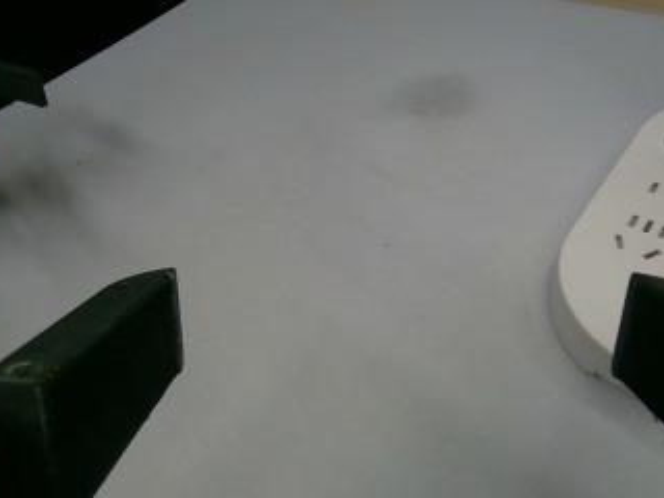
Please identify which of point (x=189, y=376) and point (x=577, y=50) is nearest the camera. Point (x=189, y=376)
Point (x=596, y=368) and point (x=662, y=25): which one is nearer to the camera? Point (x=596, y=368)
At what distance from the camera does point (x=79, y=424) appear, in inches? 2.5 inches
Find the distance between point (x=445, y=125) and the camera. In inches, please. 12.4 inches
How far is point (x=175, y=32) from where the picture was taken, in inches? 20.8 inches
